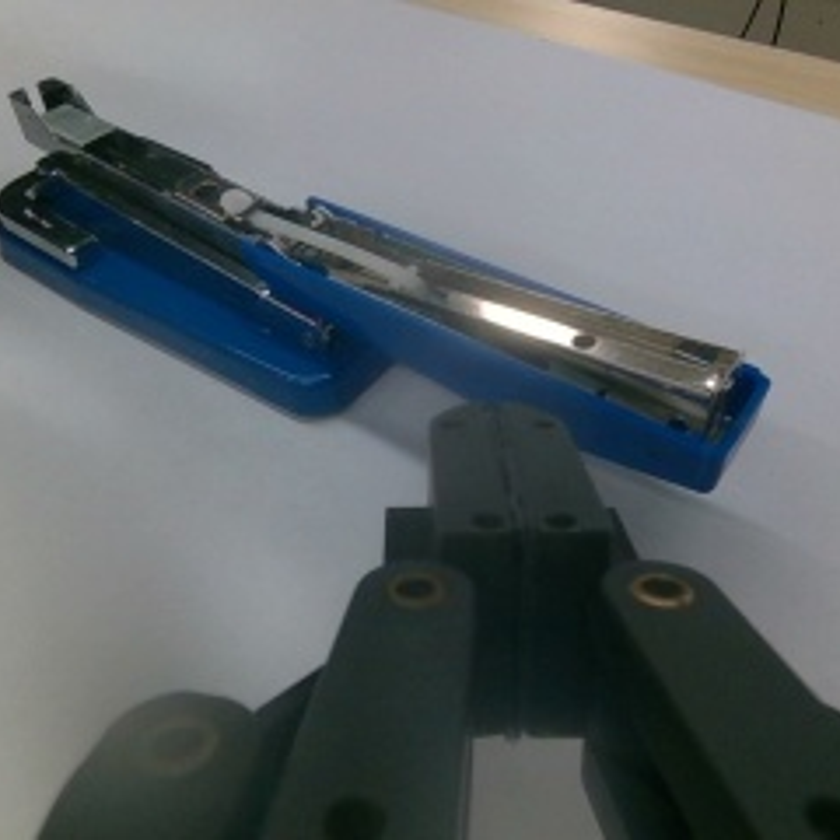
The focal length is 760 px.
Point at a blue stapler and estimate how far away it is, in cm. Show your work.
Pixel: (295, 295)
Edge pixels: (320, 416), (395, 227)
Size in the image = √((395 - 320)² + (416 - 227)²) = 203 px
True size ≈ 4.6 cm
Distance = focal length · true size / size in the image = 760 · 4.6 / 203 = 17.2 cm
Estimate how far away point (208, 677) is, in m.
0.137
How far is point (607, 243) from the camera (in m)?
0.221
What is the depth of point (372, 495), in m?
0.164
